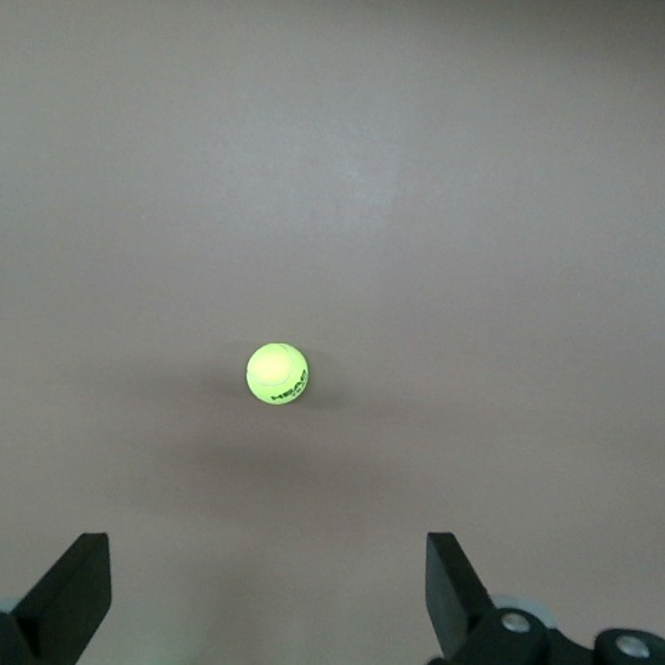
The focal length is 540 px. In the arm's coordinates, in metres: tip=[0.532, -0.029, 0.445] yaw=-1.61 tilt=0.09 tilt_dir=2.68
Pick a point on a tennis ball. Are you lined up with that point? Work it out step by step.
Tennis ball: at (277, 374)
Where the gripper would land: (308, 327)
Error right in the image ≈ -0.031 m
Error up in the image ≈ -0.042 m
Image right, in the arm's axes = (cos(yaw), sin(yaw)) = (cos(-1.61), sin(-1.61)) = (-0.039, -0.999)
Image up, in the arm's axes = (-sin(yaw), cos(yaw)) = (0.999, -0.039)
Move = error right × image right + error up × image up = -0.031 × (-0.039, -0.999) + (-0.042) × (0.999, -0.039) = (-0.041, 0.033) m
Goal = tip + move = (0.532, -0.029) + (-0.041, 0.033) = (0.491, 0.004) m
Length of the move = √((-0.041)² + 0.033²) = 0.053 m
Lined up (within 0.02 m)? 0.053 ≥ 0.02, so no
